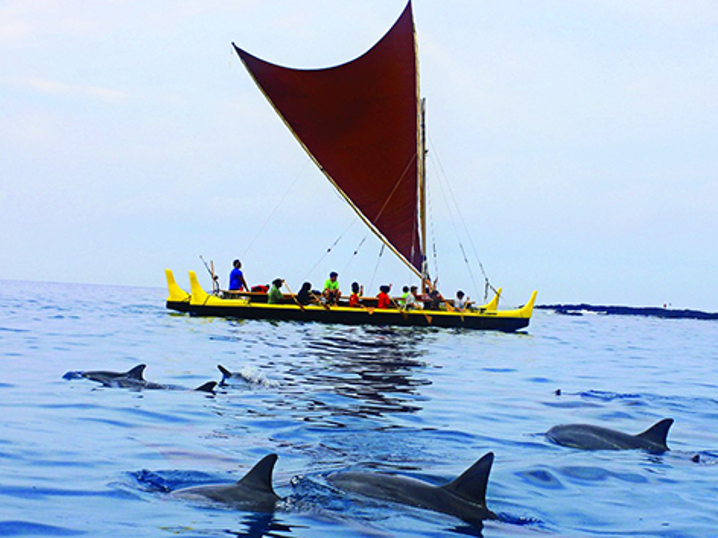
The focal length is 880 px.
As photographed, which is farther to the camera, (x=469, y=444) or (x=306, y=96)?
(x=306, y=96)

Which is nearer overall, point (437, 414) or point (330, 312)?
point (437, 414)

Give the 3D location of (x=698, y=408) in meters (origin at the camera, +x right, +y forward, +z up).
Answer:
(5.24, 13.62, -2.14)

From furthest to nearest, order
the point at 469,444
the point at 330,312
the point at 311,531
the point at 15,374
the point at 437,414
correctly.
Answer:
the point at 330,312 > the point at 15,374 > the point at 437,414 > the point at 469,444 > the point at 311,531

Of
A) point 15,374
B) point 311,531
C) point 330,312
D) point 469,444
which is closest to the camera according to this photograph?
point 311,531

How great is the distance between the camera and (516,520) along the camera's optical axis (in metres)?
6.29

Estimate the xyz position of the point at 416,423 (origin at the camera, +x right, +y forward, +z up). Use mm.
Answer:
(684, 10609, -1852)

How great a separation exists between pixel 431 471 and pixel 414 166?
30.7 m

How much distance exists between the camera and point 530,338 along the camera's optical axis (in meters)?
33.2

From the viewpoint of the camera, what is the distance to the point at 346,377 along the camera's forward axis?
15164 millimetres

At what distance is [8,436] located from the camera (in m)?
8.35

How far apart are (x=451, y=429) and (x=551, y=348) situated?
58.8 feet

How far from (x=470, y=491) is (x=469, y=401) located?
22.1ft

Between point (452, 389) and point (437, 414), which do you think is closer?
point (437, 414)

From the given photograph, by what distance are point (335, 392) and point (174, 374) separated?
10.7 ft

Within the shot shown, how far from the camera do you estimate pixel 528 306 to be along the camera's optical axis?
35244mm

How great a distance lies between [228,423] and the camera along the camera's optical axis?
31.9 feet

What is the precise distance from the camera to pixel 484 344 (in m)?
26.7

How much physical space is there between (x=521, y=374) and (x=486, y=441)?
8355mm

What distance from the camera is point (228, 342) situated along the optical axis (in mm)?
22190

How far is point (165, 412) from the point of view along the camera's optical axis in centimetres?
1027

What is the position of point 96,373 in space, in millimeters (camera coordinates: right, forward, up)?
(-3837, 12941, -1524)

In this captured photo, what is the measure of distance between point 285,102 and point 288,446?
31711mm
